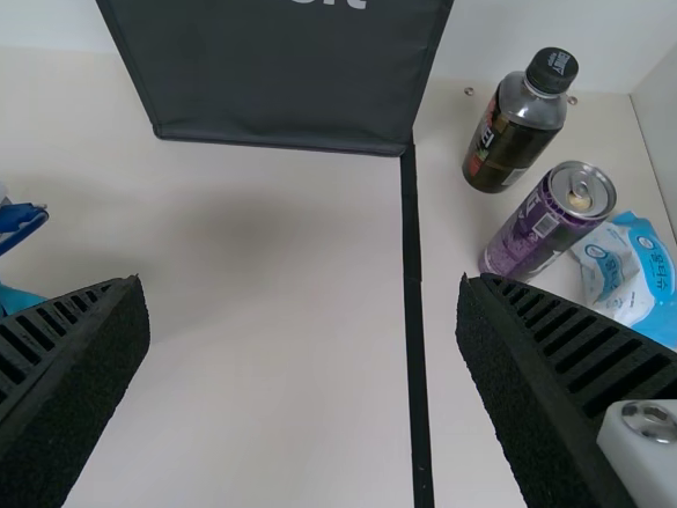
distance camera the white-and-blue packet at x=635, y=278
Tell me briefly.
Approximately 41.7 cm.

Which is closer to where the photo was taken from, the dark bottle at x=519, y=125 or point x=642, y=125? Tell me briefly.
The dark bottle at x=519, y=125.

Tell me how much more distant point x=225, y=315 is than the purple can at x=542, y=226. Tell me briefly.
7.2 cm farther.

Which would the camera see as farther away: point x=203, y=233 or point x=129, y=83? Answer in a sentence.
Point x=129, y=83 is further away.

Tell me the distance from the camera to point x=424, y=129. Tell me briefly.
Depth: 56.9 cm.

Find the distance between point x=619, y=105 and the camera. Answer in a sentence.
The depth is 61.8 cm.

